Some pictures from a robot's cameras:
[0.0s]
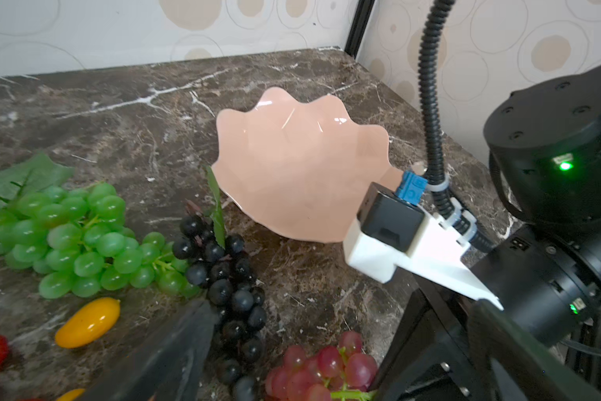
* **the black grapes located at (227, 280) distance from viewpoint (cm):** 23
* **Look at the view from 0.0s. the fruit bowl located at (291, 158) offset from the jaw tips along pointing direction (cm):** 30
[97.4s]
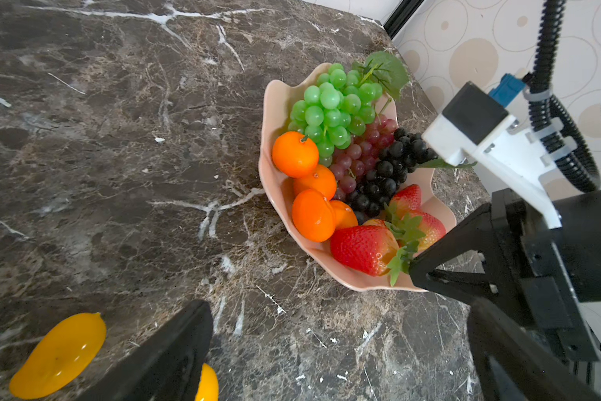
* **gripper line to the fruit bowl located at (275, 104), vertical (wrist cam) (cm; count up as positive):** +2
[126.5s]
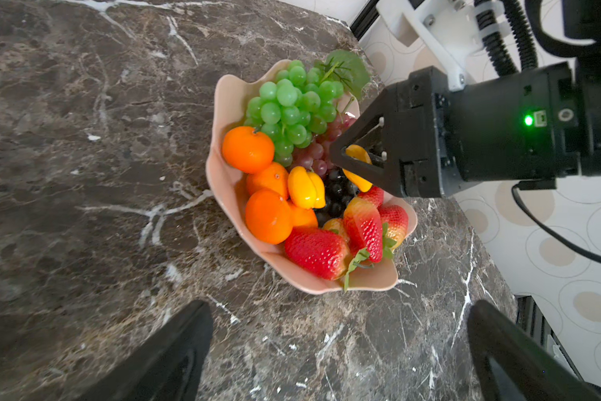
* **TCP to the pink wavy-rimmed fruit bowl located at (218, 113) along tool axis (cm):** 16
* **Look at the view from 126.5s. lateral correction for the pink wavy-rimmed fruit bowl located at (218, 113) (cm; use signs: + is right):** -10
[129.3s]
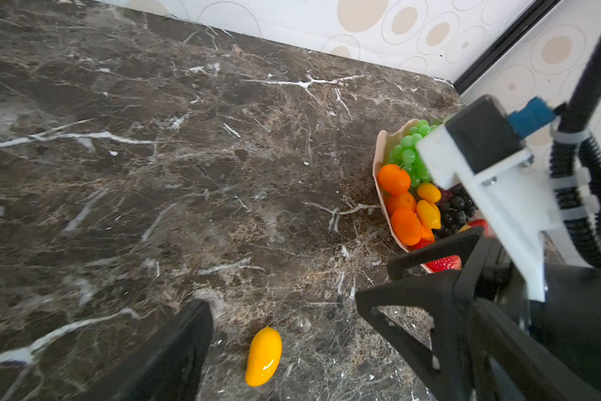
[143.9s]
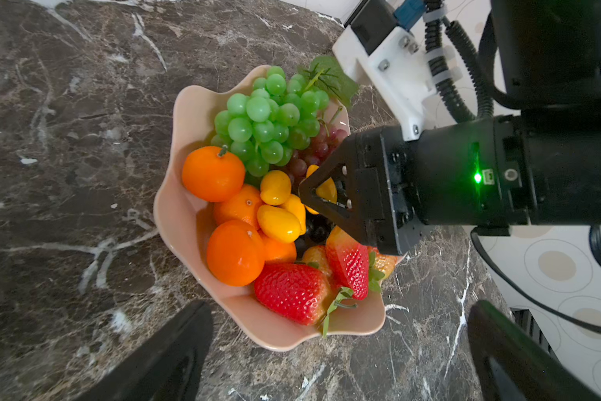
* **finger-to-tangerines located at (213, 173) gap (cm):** 14
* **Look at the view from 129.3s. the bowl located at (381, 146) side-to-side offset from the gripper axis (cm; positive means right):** +6
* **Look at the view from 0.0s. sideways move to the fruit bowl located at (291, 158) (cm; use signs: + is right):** -7
